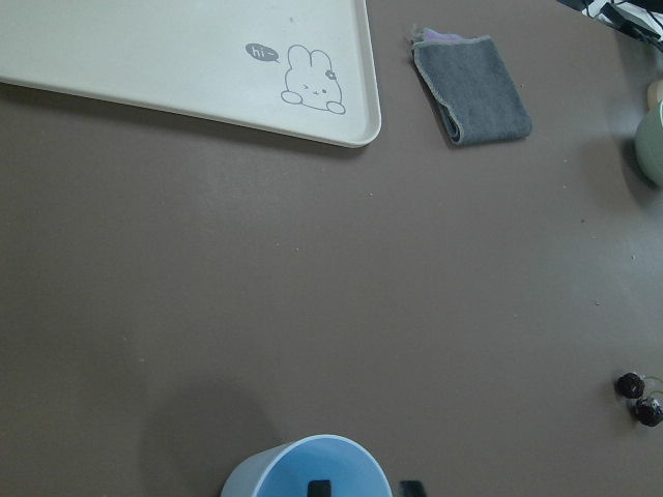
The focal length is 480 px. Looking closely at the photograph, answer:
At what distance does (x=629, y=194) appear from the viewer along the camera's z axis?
59.6 cm

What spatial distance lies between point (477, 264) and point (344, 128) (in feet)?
0.553

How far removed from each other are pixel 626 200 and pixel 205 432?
21.93 inches

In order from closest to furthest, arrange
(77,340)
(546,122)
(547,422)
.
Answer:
1. (77,340)
2. (547,422)
3. (546,122)

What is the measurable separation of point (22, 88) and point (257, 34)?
0.184 meters

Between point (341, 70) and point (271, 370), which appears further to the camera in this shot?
point (341, 70)

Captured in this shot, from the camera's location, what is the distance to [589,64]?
0.660m

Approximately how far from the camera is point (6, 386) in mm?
248

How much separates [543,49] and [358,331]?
0.481m

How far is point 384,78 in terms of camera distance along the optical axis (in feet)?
1.502

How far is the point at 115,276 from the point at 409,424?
22.5 cm

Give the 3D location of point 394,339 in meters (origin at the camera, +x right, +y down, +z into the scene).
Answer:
(0.047, 0.067, 0.367)

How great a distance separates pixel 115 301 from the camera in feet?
0.935

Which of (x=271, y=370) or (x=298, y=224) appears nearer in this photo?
(x=271, y=370)

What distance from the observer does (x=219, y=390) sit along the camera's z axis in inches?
11.66

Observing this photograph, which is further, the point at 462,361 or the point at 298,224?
the point at 462,361

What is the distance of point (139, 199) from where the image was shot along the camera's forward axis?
12.25 inches

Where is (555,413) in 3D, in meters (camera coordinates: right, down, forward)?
(0.195, 0.142, 0.420)

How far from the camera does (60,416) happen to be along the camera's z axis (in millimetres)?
254

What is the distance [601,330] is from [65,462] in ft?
1.551

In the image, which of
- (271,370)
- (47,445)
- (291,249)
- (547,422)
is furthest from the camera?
(547,422)

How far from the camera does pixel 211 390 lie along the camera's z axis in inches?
11.57

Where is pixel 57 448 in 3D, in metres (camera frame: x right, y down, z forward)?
(-0.142, 0.103, 0.249)
